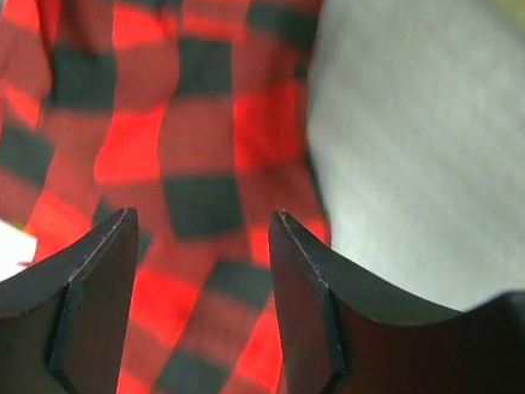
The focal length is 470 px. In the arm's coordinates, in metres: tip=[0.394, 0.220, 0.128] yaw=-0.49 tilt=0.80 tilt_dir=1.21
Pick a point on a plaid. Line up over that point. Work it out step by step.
Plaid: at (184, 118)
Spot straight below the gripper: (229, 184)
Gap right in the image ≈ -0.023 m
Gap up in the image ≈ 0.033 m
Image right, in the arm's axes = (cos(yaw), sin(yaw)) = (cos(-0.49), sin(-0.49)) = (0.882, -0.471)
Image up, in the arm's axes = (-sin(yaw), cos(yaw)) = (0.471, 0.882)
Move = gap right · image right + gap up · image up = -0.023 · (0.882, -0.471) + 0.033 · (0.471, 0.882) = (-0.005, 0.040) m
Target = tip + move = (0.394, 0.220) + (-0.005, 0.040) = (0.389, 0.260) m
Length of the move = √((-0.005)² + 0.040²) = 0.040 m
Lined up before moving (within 0.02 m)? 0.040 ≥ 0.02, so no
